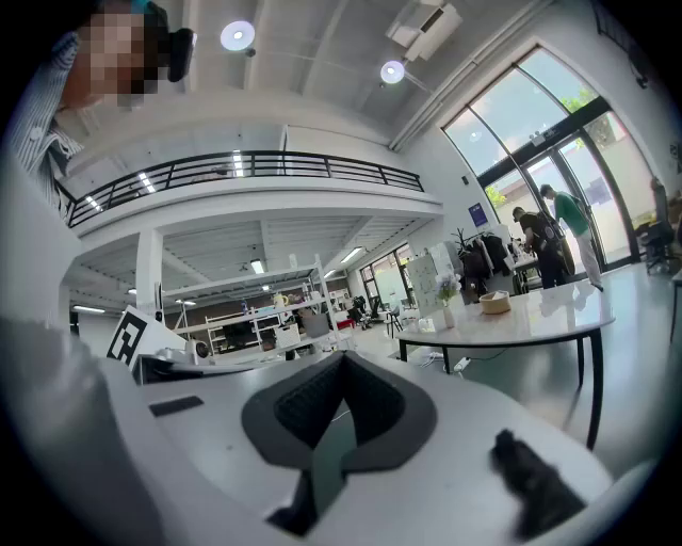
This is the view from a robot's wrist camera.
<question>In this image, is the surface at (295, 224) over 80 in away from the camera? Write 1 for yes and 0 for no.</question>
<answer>1</answer>
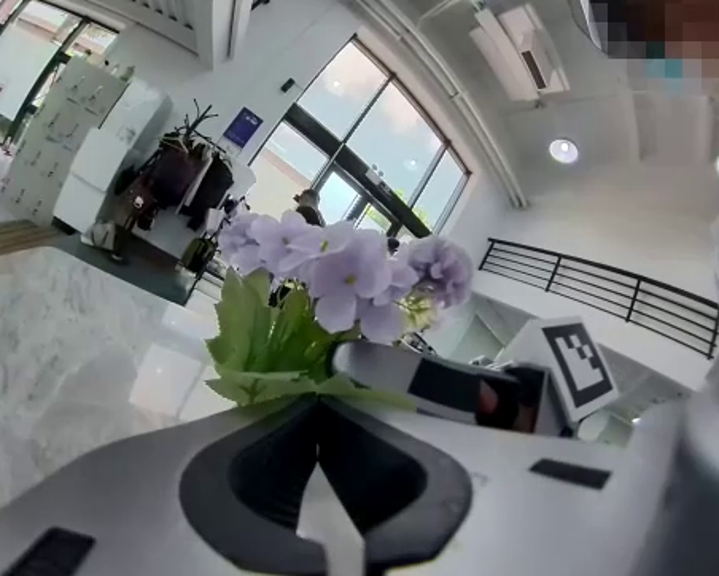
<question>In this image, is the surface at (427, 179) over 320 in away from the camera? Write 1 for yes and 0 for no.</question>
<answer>0</answer>
